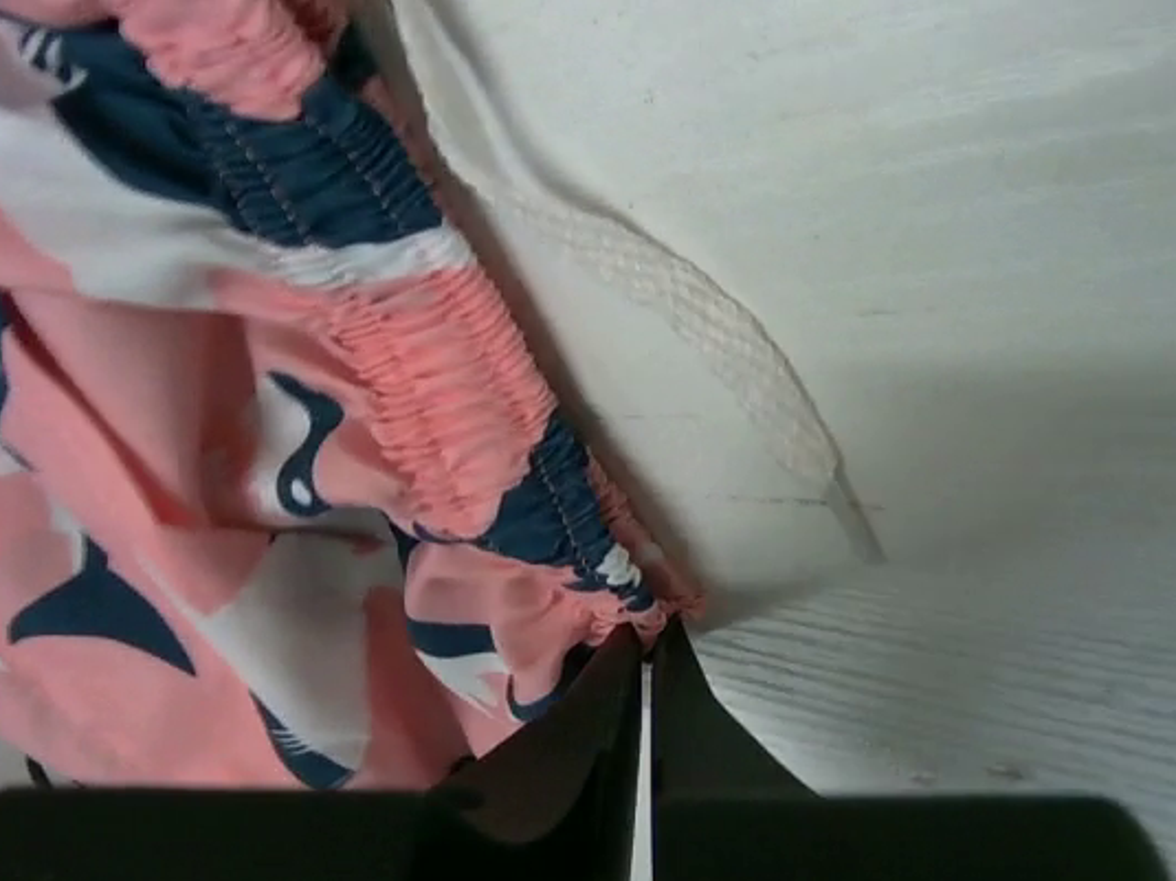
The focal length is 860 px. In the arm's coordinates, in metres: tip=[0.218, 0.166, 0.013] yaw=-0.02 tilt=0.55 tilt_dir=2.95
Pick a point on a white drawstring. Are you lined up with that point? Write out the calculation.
White drawstring: at (480, 152)
Spot straight below the gripper: (670, 611)
Offset right in the picture ~ -0.026 m
Offset up in the picture ~ 0.077 m
Picture right, in the arm's axes = (cos(yaw), sin(yaw)) = (cos(-0.02), sin(-0.02)) = (1.000, -0.020)
Picture up, in the arm's axes = (-sin(yaw), cos(yaw)) = (0.020, 1.000)
Move = offset right * picture right + offset up * picture up = -0.026 * (1.000, -0.020) + 0.077 * (0.020, 1.000) = (-0.024, 0.078) m
Target = tip + move = (0.218, 0.166) + (-0.024, 0.078) = (0.194, 0.244) m
Distance to move = sqrt((-0.024)**2 + 0.078**2) = 0.082 m
Lined up (within 0.02 m)? 0.082 >= 0.02, so no
